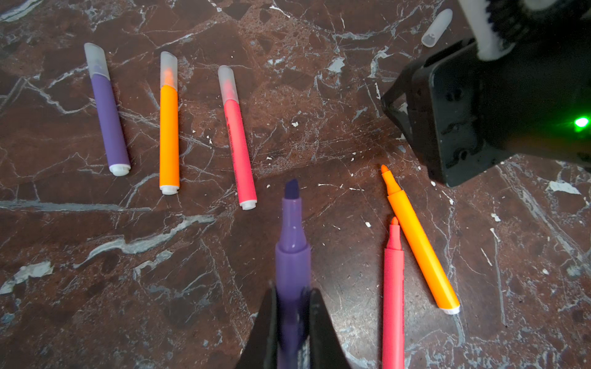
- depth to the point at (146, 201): 7.6 inches.
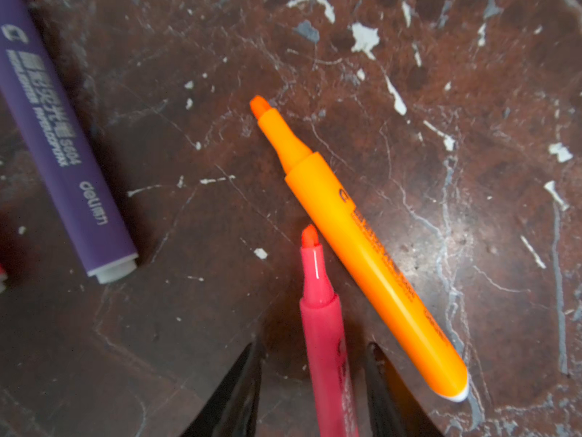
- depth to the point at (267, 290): 4.0 inches.
